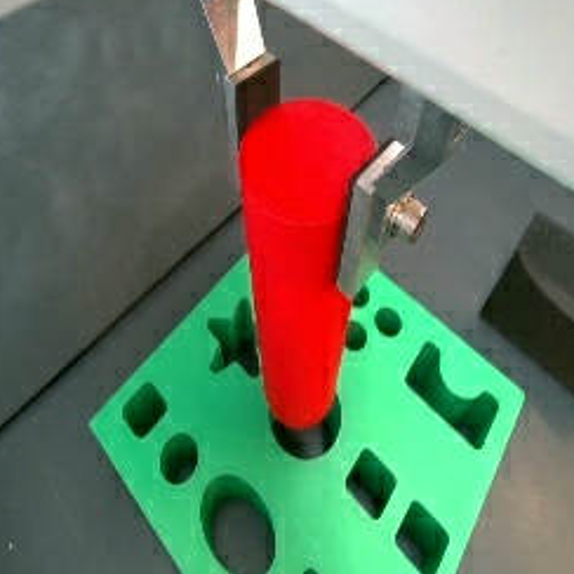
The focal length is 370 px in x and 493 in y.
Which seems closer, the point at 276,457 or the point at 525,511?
the point at 276,457

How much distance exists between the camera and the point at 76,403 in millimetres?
318

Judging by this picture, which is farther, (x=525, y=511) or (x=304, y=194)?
(x=525, y=511)

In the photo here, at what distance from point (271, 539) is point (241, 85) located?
0.789 ft

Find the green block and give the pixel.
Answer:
(196, 464)

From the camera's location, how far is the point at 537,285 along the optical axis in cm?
31.3

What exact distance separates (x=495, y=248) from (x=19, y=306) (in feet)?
1.55

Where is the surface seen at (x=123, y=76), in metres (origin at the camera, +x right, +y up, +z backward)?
(-0.155, 0.150, -0.345)

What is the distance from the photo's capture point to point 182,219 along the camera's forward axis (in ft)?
1.26

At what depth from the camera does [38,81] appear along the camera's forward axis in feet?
1.01

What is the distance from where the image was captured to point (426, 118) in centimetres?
9.9

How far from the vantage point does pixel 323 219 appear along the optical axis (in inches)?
4.76

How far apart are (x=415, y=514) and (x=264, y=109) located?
22.3 centimetres

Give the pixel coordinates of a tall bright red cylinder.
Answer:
[302, 252]

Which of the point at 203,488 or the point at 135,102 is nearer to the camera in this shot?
the point at 203,488

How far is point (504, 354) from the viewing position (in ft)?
1.15

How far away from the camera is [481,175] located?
465 mm

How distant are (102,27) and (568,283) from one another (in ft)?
1.62

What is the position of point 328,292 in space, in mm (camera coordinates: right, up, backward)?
(16, -2, -146)
